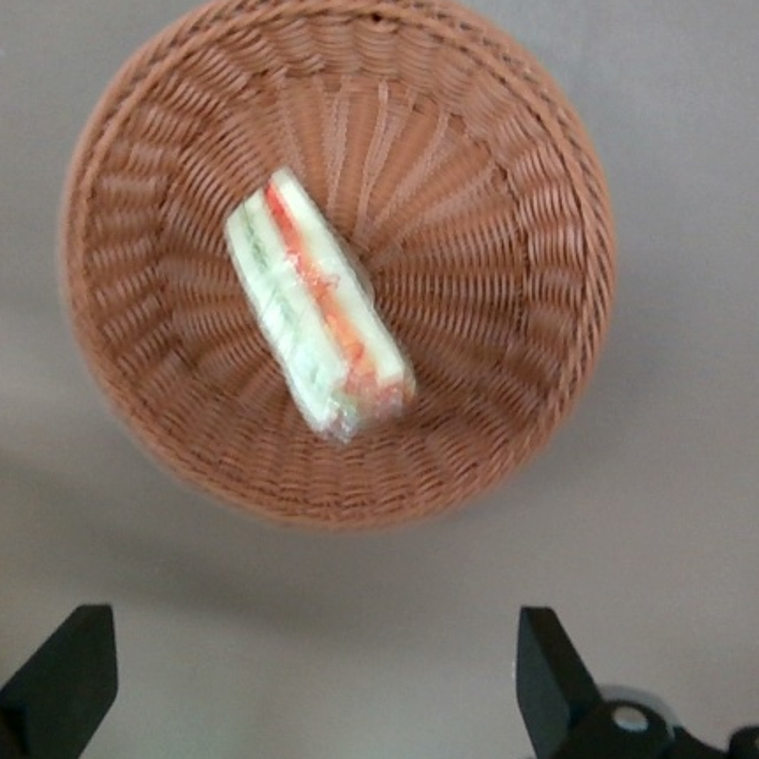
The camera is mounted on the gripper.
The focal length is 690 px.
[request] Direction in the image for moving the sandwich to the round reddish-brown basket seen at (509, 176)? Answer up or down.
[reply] up
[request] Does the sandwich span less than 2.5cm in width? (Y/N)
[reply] N
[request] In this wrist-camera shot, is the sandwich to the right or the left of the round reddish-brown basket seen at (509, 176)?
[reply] left
